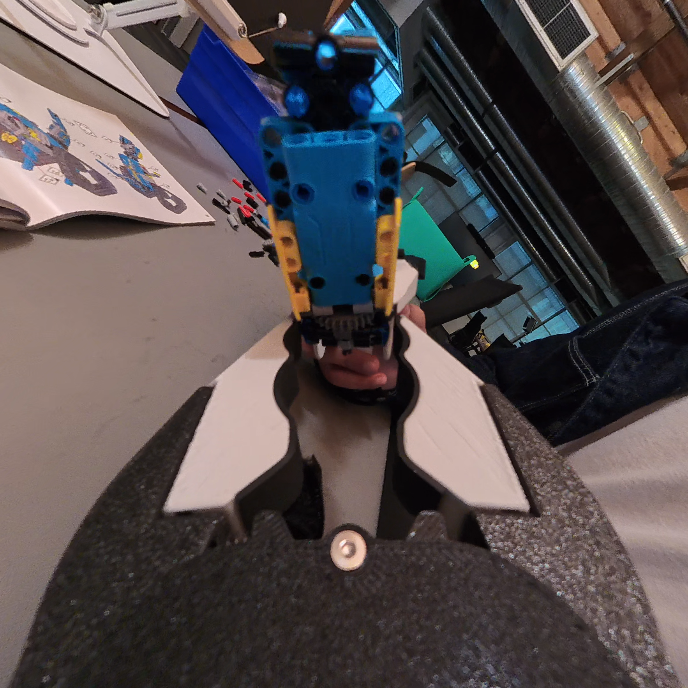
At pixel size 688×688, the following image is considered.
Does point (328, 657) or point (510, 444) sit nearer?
point (328, 657)

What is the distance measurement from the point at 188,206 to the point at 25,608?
306 mm

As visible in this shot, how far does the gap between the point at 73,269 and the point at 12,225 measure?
0.028 meters

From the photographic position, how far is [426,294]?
150.2 cm

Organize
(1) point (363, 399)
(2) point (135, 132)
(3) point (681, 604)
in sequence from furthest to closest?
(2) point (135, 132) > (1) point (363, 399) > (3) point (681, 604)

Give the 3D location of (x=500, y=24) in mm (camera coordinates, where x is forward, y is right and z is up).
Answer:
(2861, 1450, 2928)

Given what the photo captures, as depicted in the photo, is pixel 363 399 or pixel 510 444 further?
pixel 363 399

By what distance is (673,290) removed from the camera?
269mm

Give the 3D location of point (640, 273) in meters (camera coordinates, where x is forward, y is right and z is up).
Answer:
(4.403, 4.293, 1.014)

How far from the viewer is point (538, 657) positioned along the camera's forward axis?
4.0cm

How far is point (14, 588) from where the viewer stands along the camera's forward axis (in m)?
0.094

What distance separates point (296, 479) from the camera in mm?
74

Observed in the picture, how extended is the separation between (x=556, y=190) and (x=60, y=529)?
6.195 metres

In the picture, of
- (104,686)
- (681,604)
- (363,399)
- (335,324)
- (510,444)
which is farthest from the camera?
(363,399)

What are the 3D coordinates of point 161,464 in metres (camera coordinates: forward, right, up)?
(0.070, -0.040, -0.027)

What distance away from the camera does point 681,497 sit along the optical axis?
0.194 m

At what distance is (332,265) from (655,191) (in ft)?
13.568

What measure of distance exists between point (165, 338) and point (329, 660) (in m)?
0.189

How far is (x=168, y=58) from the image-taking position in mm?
2826

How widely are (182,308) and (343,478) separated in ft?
0.556

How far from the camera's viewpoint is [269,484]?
2.64 inches

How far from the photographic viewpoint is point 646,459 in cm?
22.1
